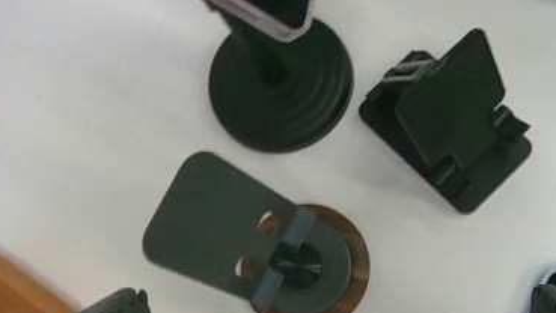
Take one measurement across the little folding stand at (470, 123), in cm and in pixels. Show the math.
Physical span ~ 10.5 cm
Edge pixels: (405, 59), (514, 167)
Span in the image = sqrt((514 - 405)**2 + (167 - 59)**2) = 153 px
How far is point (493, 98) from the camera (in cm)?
40.9
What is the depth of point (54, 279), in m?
0.505
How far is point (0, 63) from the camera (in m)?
0.554
